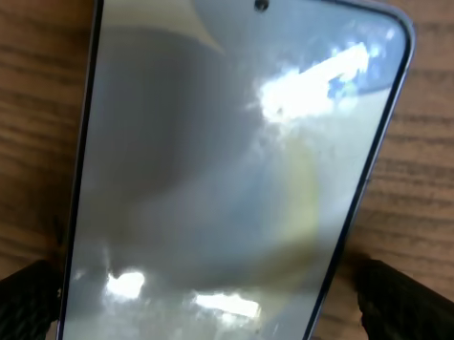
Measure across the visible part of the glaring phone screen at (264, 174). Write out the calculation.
True size ≈ 7.4 cm
Edge pixels: (78, 154), (365, 185)
Size in pixels = √((365 - 78)² + (185 - 154)²) = 289 px
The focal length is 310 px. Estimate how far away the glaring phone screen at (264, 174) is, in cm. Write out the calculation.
Distance from the camera = focal length · true size / size in pixels = 310 · 7.4 / 289 = 7.9 cm
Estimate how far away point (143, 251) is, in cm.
8.5
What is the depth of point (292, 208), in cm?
8.2
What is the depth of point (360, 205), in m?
0.092
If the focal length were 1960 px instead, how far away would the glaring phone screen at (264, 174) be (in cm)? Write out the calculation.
Distance from the camera = focal length · true size / size in pixels = 1960 · 7.4 / 289 = 50.2 cm
